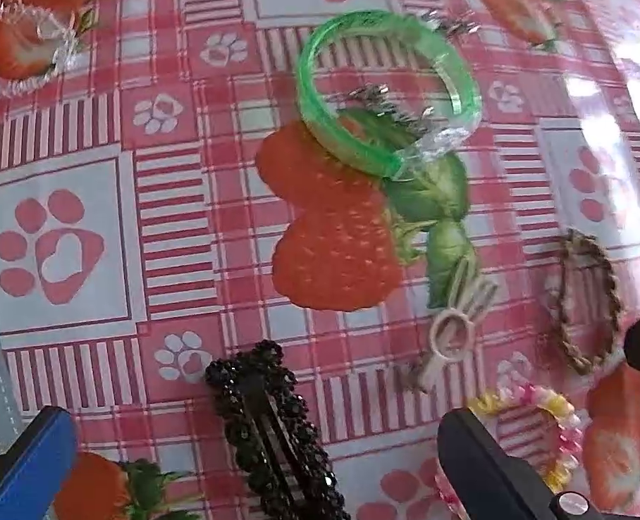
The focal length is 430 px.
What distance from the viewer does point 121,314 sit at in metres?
0.14

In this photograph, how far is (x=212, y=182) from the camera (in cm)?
15.7

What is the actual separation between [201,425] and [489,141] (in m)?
0.17

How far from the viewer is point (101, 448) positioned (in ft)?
0.44

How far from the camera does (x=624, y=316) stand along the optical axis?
0.590ft

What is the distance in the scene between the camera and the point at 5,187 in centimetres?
14.2

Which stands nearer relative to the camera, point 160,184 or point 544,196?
point 160,184

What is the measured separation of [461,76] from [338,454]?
0.540ft

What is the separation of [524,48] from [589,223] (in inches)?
3.82

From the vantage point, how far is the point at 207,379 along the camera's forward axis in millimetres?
142

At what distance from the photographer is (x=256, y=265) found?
0.505 feet

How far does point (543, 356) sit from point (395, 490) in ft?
0.28

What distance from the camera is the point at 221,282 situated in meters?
0.15

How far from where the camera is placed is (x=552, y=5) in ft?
0.69

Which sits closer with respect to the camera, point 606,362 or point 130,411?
point 130,411

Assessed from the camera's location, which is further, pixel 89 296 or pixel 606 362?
pixel 606 362

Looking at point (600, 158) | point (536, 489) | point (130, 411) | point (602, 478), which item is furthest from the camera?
point (600, 158)

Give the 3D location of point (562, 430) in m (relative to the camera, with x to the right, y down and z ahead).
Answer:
(0.111, 0.073, 0.162)

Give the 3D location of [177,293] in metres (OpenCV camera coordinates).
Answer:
(-0.050, 0.012, 0.148)

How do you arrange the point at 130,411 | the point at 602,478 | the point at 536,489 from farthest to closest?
the point at 602,478 > the point at 130,411 > the point at 536,489

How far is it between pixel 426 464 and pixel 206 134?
15.4 cm

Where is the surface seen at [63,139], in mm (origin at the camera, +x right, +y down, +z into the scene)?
(-102, -51, 149)

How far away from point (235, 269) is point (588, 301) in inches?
6.31
